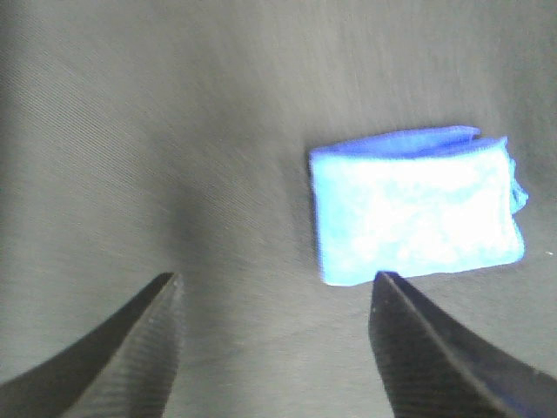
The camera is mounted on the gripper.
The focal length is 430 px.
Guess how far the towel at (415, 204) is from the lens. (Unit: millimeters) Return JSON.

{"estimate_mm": 345}

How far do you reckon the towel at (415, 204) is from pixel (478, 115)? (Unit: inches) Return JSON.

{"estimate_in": 5.2}

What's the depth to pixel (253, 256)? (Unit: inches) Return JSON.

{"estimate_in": 14.5}

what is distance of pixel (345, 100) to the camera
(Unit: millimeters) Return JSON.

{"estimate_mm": 388}

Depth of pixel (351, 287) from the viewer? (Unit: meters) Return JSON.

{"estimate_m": 0.382}

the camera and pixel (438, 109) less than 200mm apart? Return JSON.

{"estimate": false}

